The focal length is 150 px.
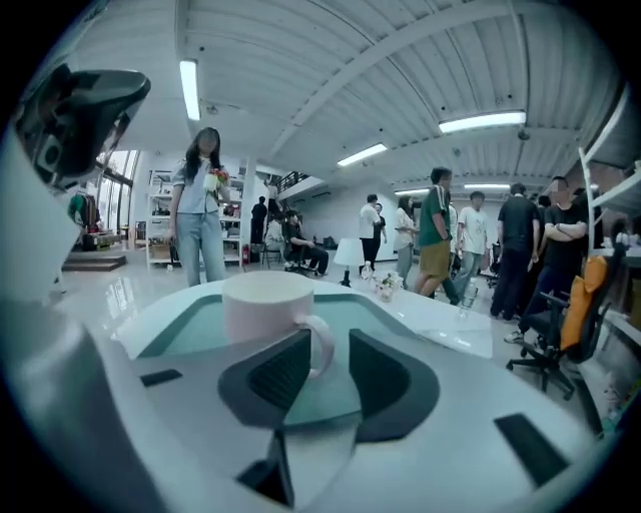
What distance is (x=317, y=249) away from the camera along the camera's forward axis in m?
2.838

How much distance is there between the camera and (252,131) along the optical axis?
2542mm

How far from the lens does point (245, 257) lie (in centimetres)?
341.5

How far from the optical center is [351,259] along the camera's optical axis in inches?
39.33

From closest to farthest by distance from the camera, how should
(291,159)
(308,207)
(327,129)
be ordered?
(327,129)
(291,159)
(308,207)

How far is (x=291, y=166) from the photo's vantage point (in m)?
4.059

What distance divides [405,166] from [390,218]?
2.329 m

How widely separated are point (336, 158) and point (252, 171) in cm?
223.6

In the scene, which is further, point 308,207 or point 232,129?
point 308,207

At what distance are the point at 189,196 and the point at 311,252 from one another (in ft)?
6.880

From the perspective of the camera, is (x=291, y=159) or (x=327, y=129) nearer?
(x=327, y=129)

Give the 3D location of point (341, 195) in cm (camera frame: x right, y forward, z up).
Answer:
(71.4, 576.7, 234.2)

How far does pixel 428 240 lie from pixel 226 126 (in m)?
4.050

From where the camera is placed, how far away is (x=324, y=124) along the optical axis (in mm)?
2387

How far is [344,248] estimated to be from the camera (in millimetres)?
1027

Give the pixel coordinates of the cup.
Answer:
(264, 305)

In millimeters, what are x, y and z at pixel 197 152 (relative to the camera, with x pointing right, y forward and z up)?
(-1024, 880, 833)

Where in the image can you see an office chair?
(549, 326)

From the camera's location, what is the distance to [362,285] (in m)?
1.039
